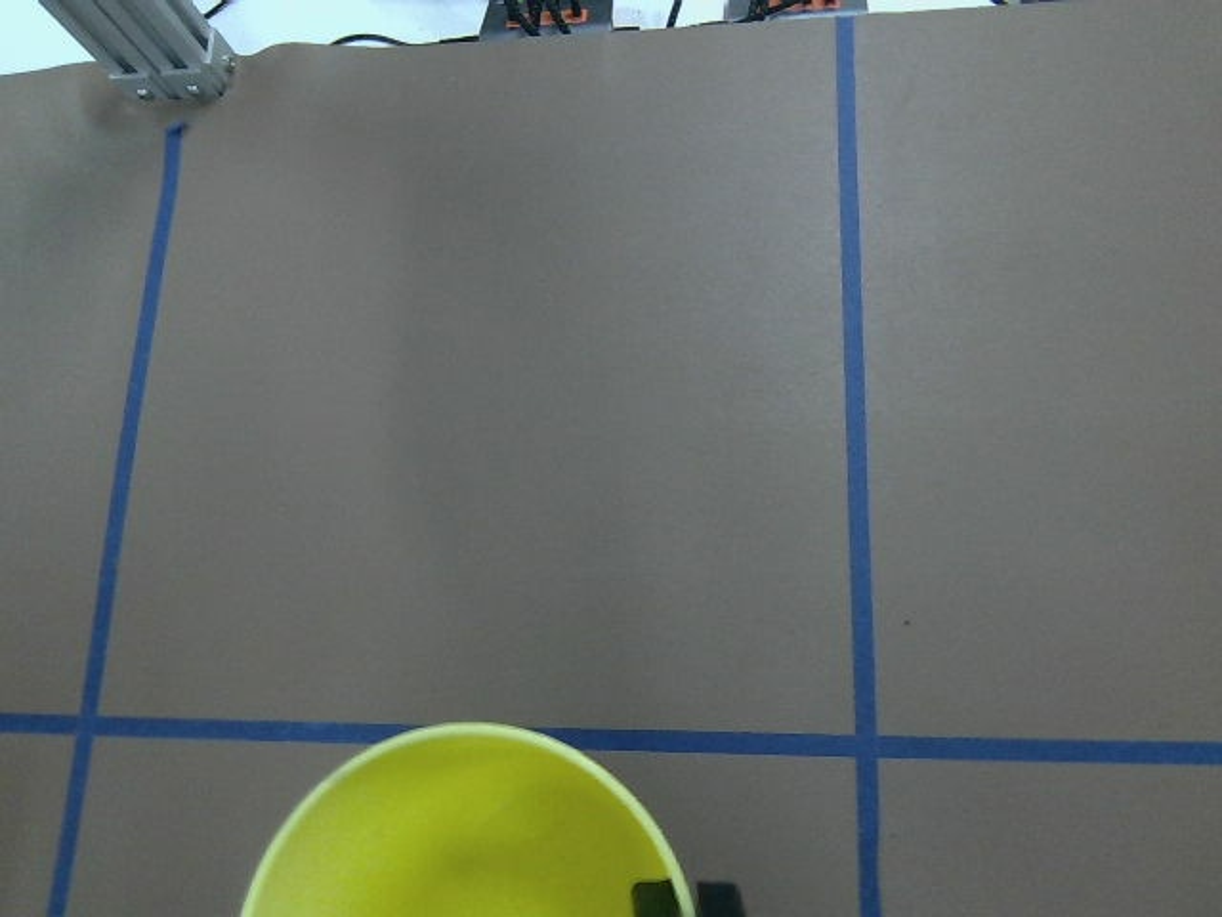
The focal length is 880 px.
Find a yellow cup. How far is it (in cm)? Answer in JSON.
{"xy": [464, 820], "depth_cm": 20.4}
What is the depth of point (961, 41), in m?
0.50
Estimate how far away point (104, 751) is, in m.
0.45
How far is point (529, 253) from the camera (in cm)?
49.3
